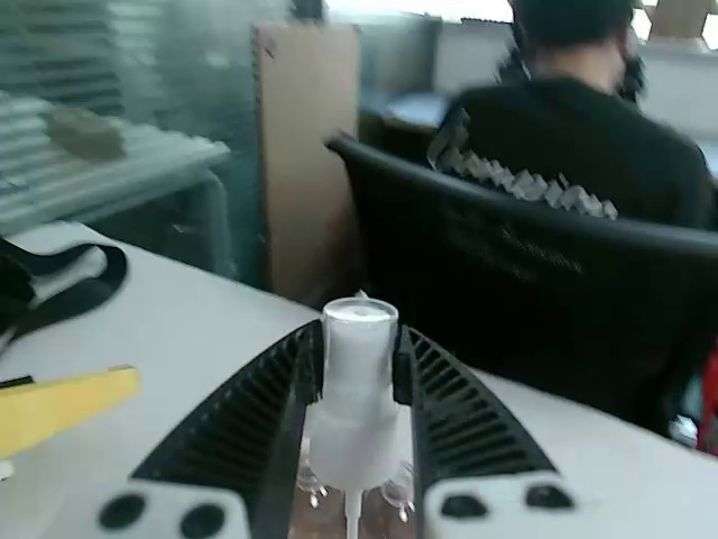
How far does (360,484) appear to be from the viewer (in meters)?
0.150

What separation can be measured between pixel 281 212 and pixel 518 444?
1.472 metres

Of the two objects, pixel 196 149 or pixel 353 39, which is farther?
pixel 353 39

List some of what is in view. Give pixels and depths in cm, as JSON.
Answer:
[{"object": "dark office chair", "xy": [539, 303], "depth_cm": 63.4}]

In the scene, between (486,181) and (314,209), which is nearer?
(486,181)

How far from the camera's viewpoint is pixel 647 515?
0.431 meters

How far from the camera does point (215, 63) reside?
1.175 metres

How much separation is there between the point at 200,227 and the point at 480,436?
1282 mm

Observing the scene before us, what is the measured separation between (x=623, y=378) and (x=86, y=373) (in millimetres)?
641

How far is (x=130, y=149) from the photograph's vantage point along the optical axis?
3.400ft

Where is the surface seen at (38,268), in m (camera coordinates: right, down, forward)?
(-0.421, -0.001, 0.647)

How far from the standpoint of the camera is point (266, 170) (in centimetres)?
139.7

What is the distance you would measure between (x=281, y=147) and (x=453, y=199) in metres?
0.965

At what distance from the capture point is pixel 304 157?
61.91 inches

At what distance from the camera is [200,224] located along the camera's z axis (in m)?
1.284

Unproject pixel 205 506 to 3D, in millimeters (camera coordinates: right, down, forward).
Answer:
(-23, 34, 72)

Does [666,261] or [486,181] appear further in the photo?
[486,181]

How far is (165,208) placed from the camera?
1.166 m
